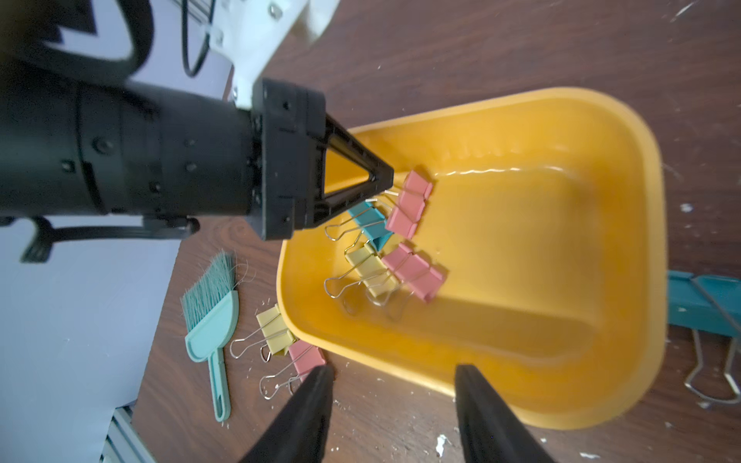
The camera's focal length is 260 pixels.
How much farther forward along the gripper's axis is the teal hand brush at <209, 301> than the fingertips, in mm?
236

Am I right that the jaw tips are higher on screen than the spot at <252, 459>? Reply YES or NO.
YES

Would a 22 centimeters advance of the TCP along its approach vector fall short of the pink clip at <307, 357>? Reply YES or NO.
NO

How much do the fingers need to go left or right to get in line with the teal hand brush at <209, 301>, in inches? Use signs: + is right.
-10.0

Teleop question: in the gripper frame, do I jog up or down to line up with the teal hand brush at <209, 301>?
down

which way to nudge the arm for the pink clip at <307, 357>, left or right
left

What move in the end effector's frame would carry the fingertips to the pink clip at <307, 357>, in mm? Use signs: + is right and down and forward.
[-75, 135, 119]

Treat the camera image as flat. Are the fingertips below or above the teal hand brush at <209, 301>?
below

